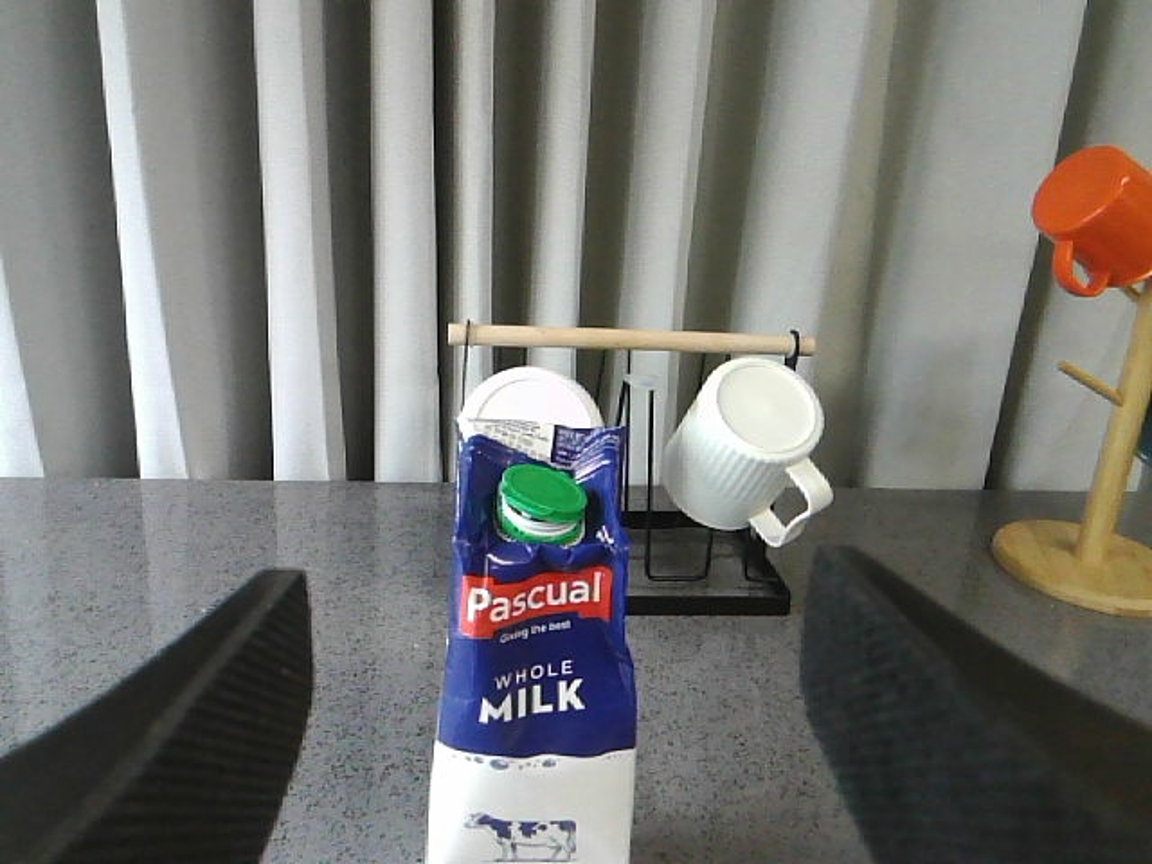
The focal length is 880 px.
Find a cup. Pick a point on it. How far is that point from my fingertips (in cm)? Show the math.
Where the fingertips would meet: at (572, 648), depth ~ 11.6 cm
Cup: at (749, 431), depth ~ 53.1 cm
Forward = object depth - fingertip depth = 53.1 - 11.6 = 41.5 cm
Right of the fingertips ~ 10.4 cm
Down from the fingertips ~ -1.2 cm
Total distance = sqrt(forward**2 + right**2 + down**2) = sqrt(41.5**2 + 10.4**2 + (-1.2)**2) = 42.8 cm
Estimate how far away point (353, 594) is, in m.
0.587
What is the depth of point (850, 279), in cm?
79.6
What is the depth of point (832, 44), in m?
0.668
